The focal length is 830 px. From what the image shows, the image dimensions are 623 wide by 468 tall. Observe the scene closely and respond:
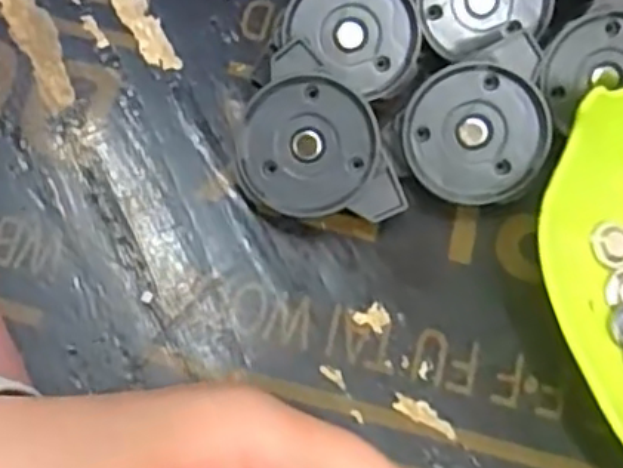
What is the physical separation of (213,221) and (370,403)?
7.2 centimetres

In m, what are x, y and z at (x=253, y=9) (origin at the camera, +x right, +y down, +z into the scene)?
(-0.020, -0.078, 0.282)

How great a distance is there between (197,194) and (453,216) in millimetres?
81

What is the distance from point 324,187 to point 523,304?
0.071 metres

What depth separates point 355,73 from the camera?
0.264 m

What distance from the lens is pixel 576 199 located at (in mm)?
253

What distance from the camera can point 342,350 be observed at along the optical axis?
254 mm

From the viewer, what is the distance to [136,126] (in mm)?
266

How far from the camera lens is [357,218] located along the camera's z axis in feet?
0.860

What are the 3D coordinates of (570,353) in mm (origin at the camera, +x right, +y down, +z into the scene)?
(75, 34, 255)

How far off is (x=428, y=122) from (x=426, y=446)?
0.312 ft

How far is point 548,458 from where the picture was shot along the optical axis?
0.820 feet

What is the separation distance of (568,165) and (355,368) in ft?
0.281

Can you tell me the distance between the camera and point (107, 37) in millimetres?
276

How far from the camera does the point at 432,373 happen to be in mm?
254

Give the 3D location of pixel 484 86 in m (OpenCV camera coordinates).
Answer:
(0.051, -0.045, 0.252)

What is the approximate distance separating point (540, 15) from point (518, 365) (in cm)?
11.0

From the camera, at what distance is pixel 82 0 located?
0.278 meters
